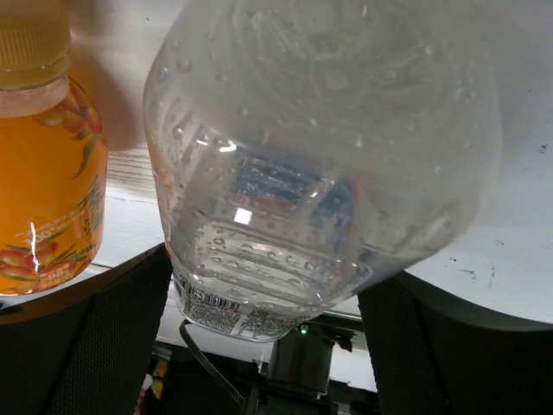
Operator: Which sits in front relative to the camera, the point at (104, 225) or the orange bottle @ (43, 156)?
Robot: The orange bottle @ (43, 156), it seems.
Operator: Which of the point at (99, 243) and the point at (302, 347) is at the front, depth-wise?
Robot: Looks like the point at (99, 243).
Operator: How far away from the viewer does the point at (491, 177) sit? Round it.
Robot: It's about 13 cm away.
Operator: What depth does the camera see the point at (505, 227) at? Round it.
Robot: It's roughly 15 cm from the lens.
Operator: how far away is the point at (237, 55) from the orange bottle @ (43, 156)
Round it.
Robot: Roughly 7 cm.
